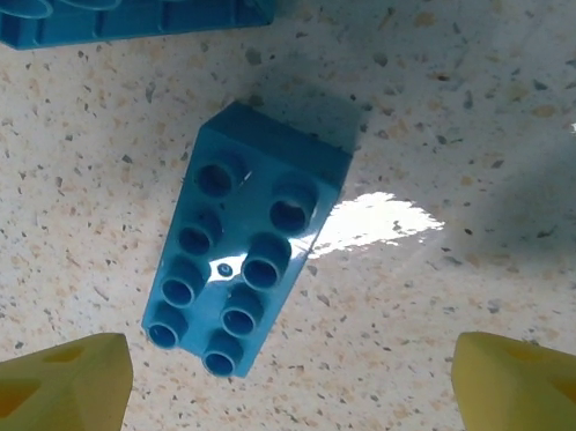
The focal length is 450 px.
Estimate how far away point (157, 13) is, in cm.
9.3
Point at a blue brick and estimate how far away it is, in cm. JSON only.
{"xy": [242, 240], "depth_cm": 10.4}
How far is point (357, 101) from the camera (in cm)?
10.1
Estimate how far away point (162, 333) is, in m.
0.123
